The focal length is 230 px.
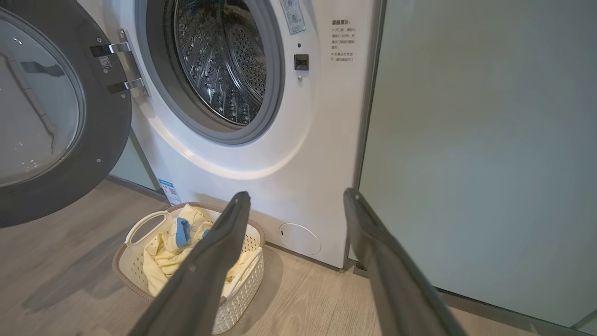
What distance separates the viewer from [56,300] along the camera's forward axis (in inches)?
21.37

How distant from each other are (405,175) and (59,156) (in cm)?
64.6

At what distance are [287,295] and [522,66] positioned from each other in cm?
57.2

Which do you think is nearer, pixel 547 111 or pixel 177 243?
pixel 547 111

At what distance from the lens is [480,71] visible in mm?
244

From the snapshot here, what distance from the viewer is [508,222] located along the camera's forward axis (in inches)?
12.62

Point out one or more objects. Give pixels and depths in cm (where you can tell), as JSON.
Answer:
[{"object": "pale green cabinet panel", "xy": [466, 140], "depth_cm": 28.7}, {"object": "round service cap", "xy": [300, 238], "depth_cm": 55.3}, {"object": "perforated steel drum", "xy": [224, 60]}]

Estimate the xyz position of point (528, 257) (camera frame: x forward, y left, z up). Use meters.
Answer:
(0.337, -0.360, -0.140)

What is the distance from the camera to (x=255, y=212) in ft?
1.894

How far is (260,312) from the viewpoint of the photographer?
0.503 m

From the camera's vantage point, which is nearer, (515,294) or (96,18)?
(515,294)

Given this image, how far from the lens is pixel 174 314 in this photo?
0.054 m

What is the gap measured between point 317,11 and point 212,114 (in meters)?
0.354

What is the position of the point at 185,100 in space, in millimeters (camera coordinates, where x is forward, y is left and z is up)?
(520, 256, 154)

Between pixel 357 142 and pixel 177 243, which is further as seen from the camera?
pixel 177 243

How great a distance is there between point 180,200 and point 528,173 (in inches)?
31.79

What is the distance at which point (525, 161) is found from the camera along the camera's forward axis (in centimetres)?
27.1

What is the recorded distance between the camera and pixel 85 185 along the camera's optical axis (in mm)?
484
